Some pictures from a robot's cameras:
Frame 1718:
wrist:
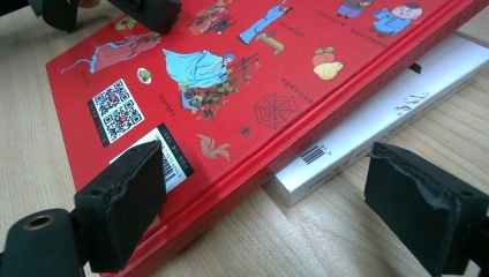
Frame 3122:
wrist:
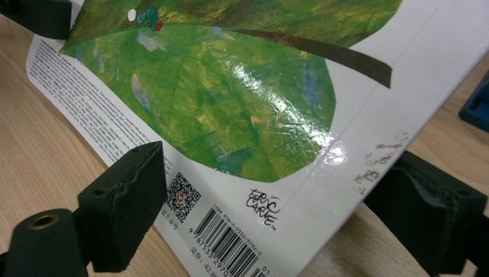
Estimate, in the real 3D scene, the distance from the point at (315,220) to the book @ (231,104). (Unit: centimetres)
Roughly 4.3 centimeters.
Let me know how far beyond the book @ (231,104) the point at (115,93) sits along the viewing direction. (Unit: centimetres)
Roughly 2.7 centimeters.
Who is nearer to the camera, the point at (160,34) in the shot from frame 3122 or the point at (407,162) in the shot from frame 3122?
The point at (407,162) in the shot from frame 3122.
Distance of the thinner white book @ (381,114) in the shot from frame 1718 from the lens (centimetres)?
Roughly 11.6 centimeters.
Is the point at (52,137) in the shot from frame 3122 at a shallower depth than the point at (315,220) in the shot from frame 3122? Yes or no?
No.
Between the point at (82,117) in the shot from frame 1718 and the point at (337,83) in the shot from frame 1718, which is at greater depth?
The point at (82,117) in the shot from frame 1718.
